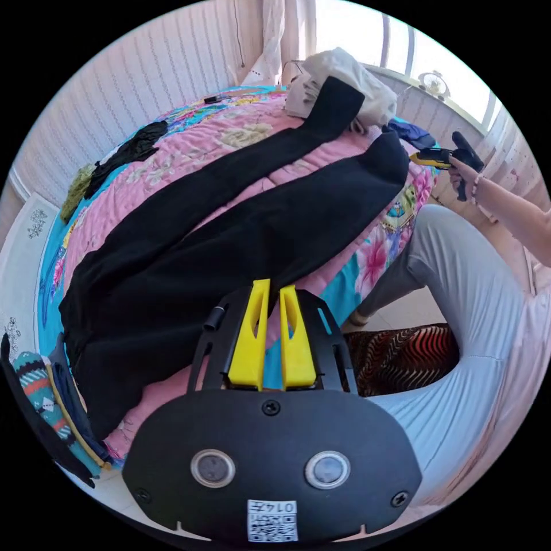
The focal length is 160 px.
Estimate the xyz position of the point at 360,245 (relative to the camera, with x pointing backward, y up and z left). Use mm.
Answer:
(-231, 55, -127)

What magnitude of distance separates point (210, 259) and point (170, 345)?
11.8 centimetres

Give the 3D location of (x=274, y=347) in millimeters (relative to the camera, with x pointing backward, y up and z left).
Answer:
(-201, -87, 6)

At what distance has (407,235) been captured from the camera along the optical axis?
0.999 ft

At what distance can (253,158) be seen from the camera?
28.6 cm

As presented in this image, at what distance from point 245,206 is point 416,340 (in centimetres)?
38.7

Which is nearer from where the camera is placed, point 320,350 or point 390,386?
point 320,350

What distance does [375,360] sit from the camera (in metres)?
0.327

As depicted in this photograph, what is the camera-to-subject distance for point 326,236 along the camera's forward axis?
21.1 centimetres

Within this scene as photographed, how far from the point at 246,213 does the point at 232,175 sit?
0.126 meters

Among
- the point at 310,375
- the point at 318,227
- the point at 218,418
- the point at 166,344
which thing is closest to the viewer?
the point at 218,418

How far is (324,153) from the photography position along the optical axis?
294mm

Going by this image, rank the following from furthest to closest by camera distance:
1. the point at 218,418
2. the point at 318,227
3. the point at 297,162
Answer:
the point at 297,162, the point at 318,227, the point at 218,418

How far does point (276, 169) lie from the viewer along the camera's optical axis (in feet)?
0.916

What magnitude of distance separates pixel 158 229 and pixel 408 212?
0.518m

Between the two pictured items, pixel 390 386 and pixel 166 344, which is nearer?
pixel 166 344

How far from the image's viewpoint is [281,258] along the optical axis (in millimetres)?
209

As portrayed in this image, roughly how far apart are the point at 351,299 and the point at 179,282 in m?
0.248

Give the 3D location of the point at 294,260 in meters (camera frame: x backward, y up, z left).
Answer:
(-0.208, 0.027, -0.021)

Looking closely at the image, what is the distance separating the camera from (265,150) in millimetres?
298

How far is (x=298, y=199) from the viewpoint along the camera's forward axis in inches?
8.62

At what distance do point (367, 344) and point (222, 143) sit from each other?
0.713 m
